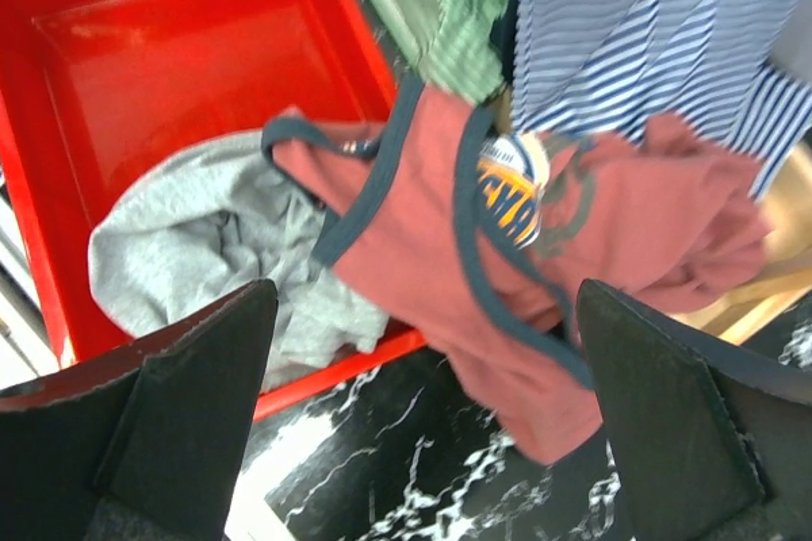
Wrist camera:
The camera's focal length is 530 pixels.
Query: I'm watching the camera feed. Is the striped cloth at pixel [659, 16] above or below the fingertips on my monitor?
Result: Above
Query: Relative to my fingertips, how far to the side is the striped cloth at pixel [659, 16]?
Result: Right 16.0 centimeters
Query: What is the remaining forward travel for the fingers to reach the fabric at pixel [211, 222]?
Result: 18.9 centimeters
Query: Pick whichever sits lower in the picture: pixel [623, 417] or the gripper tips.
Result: Pixel [623, 417]
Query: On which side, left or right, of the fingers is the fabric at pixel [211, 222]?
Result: Left
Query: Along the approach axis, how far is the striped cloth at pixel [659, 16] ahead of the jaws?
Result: 26.0 centimeters
